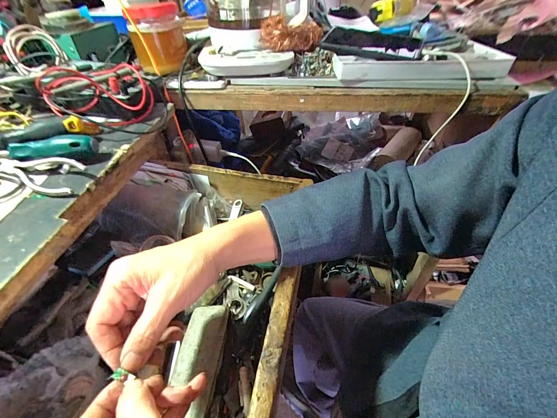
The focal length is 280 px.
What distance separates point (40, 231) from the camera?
0.271 meters

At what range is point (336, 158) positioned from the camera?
0.822 metres

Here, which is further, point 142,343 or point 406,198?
point 406,198

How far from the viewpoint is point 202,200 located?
0.477 metres

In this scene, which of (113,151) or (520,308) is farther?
(113,151)

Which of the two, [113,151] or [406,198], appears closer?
[406,198]

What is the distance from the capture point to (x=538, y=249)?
178 millimetres

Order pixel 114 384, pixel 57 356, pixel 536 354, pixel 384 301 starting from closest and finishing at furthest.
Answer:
pixel 536 354, pixel 114 384, pixel 57 356, pixel 384 301

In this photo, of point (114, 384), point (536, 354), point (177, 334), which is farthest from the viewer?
point (177, 334)

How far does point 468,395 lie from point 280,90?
45.0 cm

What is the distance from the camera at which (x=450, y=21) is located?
2010mm

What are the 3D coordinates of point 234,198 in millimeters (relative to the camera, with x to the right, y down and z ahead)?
(-79, -19, 499)

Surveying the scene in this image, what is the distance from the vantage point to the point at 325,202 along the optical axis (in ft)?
1.060

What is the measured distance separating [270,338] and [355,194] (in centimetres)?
18.3

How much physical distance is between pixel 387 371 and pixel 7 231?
49.3cm

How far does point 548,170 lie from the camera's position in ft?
0.620

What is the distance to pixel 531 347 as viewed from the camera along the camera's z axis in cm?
17.2

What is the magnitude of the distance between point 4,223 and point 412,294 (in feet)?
2.804

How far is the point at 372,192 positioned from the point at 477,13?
2303 millimetres

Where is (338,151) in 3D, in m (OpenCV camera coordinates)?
(0.175, -0.169, 0.824)

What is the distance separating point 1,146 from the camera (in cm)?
33.7

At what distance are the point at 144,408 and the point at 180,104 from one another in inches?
18.51

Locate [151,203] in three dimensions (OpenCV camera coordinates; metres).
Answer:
(-0.203, -0.009, 0.448)
